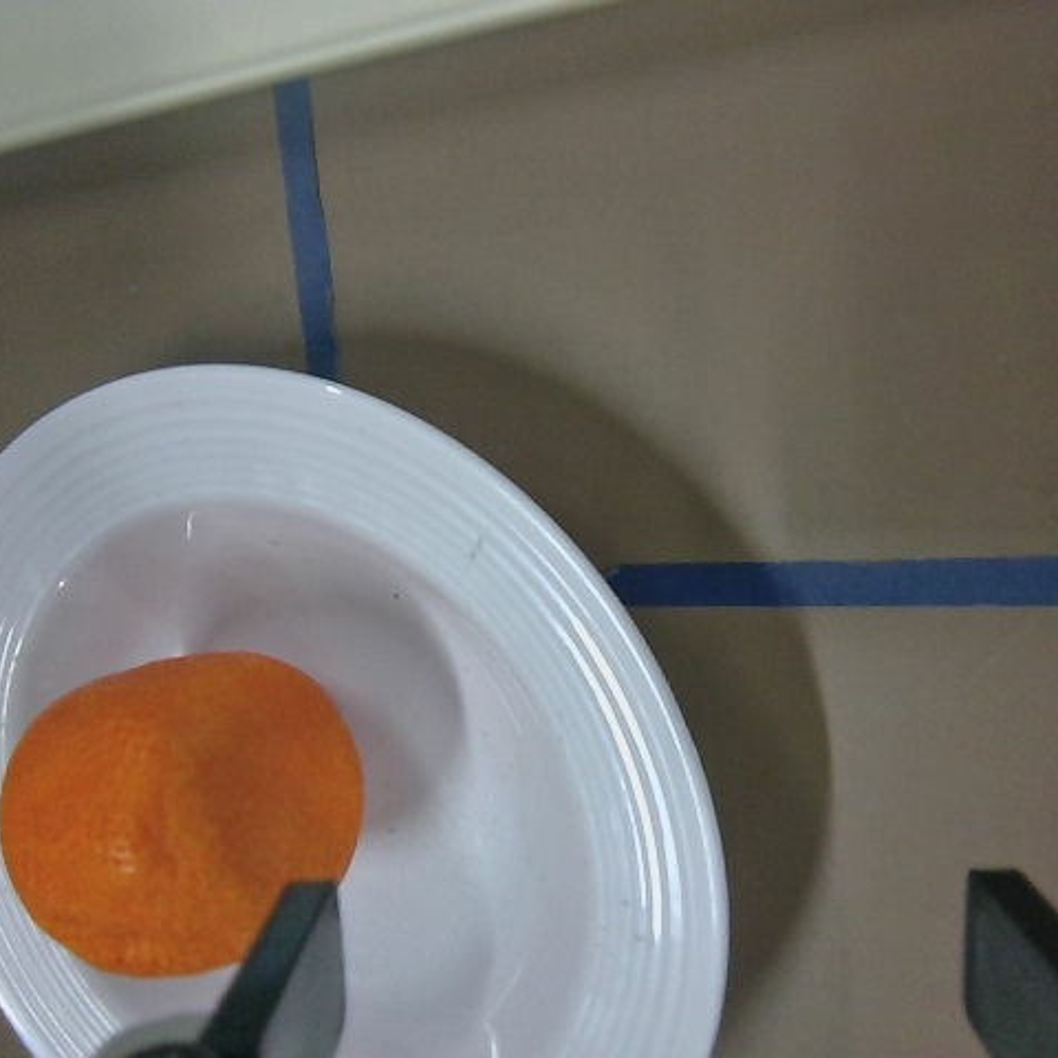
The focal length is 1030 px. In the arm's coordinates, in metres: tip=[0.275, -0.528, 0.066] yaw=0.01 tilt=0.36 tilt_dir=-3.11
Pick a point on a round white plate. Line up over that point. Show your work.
Round white plate: pixel (534, 902)
Spot straight below the gripper: (710, 797)
Gap right in the image ≈ -0.047 m
Gap up in the image ≈ -0.039 m
Image right, in the arm's axes = (cos(yaw), sin(yaw)) = (cos(0.01), sin(0.01)) = (1.000, 0.010)
Image up, in the arm's axes = (-sin(yaw), cos(yaw)) = (-0.010, 1.000)
Move = gap right · image right + gap up · image up = -0.047 · (1.000, 0.010) + (-0.039) · (-0.010, 1.000) = (-0.047, -0.039) m
Goal = tip + move = (0.275, -0.528) + (-0.047, -0.039) = (0.228, -0.567) m
Distance to move = √((-0.047)² + (-0.039)²) = 0.061 m
Lined up before moving (within 0.02 m)? 0.061 ≥ 0.02, so no
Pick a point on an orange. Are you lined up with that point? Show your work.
Orange: pixel (181, 787)
Spot straight below the gripper: (710, 797)
Gap right in the image ≈ -0.098 m
Gap up in the image ≈ 0.004 m
Image right, in the arm's axes = (cos(yaw), sin(yaw)) = (cos(0.01), sin(0.01)) = (1.000, 0.010)
Image up, in the arm's axes = (-sin(yaw), cos(yaw)) = (-0.010, 1.000)
Move = gap right · image right + gap up · image up = -0.098 · (1.000, 0.010) + 0.004 · (-0.010, 1.000) = (-0.098, 0.003) m
Goal = tip + move = (0.275, -0.528) + (-0.098, 0.003) = (0.177, -0.525) m
Distance to move = √((-0.098)² + 0.003²) = 0.098 m
Lined up (within 0.02 m)? 0.098 ≥ 0.02, so no
